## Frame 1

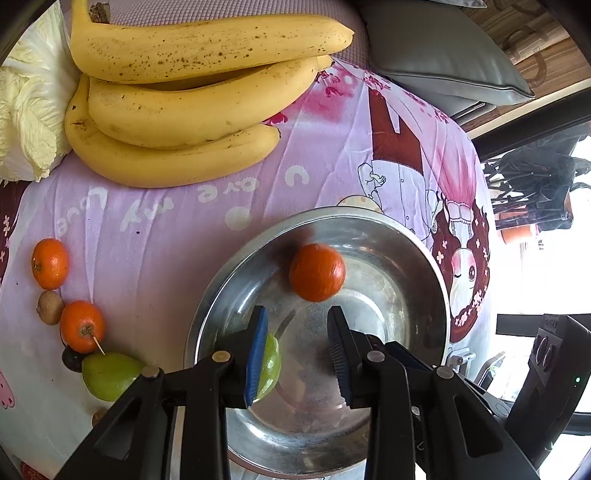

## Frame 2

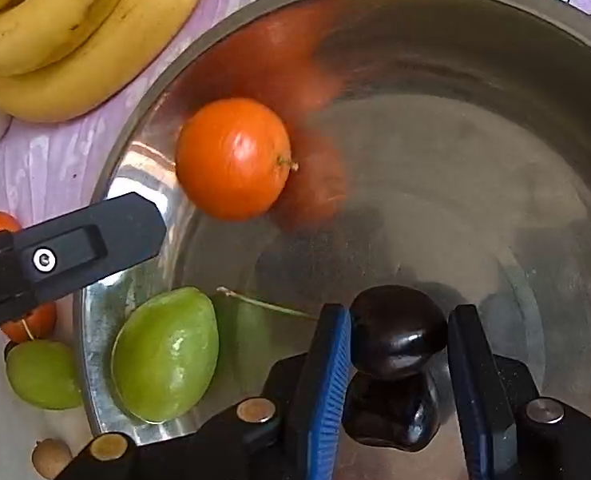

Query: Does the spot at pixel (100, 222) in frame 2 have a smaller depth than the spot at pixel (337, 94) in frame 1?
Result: yes
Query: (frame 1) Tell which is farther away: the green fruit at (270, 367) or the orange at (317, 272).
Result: the orange
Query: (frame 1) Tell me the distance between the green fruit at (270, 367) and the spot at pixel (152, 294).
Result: 9.5 centimetres
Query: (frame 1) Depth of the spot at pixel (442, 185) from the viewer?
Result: 25.7 centimetres
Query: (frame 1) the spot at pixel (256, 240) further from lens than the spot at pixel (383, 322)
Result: no
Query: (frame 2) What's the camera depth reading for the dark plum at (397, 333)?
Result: 12.3 centimetres
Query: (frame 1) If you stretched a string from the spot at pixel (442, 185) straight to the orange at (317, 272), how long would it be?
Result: 22.6 centimetres
